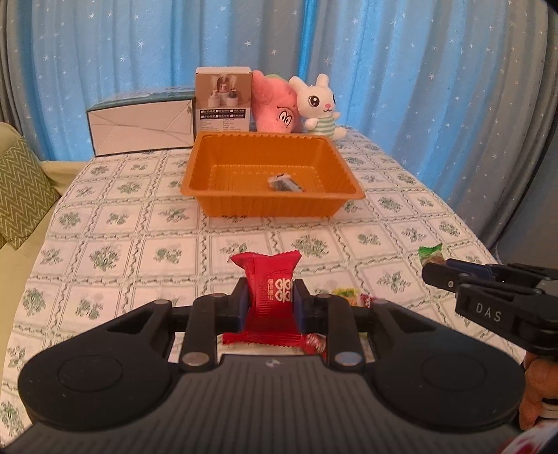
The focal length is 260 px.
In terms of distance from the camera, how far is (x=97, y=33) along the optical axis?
628 mm

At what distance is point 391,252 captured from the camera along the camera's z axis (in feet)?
1.237

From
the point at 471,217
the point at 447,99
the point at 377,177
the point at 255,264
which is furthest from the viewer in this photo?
the point at 471,217

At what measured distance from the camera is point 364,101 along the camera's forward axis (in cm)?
84.3

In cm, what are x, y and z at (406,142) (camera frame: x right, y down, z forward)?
(53.7, -31.2, 90.8)

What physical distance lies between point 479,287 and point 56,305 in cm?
44.2

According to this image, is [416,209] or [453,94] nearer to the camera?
[416,209]

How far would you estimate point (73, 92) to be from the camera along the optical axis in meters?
0.786

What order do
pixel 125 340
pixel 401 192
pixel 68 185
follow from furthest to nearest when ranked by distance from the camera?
1. pixel 68 185
2. pixel 401 192
3. pixel 125 340

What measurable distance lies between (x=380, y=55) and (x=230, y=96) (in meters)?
0.583

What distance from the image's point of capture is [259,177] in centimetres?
50.2

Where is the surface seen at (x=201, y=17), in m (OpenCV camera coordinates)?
(-0.238, -0.680, 0.649)

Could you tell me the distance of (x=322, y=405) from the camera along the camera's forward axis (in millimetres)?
45

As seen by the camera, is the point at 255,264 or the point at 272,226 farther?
the point at 272,226

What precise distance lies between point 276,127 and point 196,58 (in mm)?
470

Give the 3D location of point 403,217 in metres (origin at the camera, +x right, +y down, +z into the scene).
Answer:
(0.252, -0.006, 0.453)

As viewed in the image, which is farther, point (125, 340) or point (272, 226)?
point (272, 226)

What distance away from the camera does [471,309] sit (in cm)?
12.2

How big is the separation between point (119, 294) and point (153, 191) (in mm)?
220

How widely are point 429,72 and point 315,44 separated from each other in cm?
44.0

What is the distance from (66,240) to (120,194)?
138 mm

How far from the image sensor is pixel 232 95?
0.560 meters

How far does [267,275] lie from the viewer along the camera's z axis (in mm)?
147
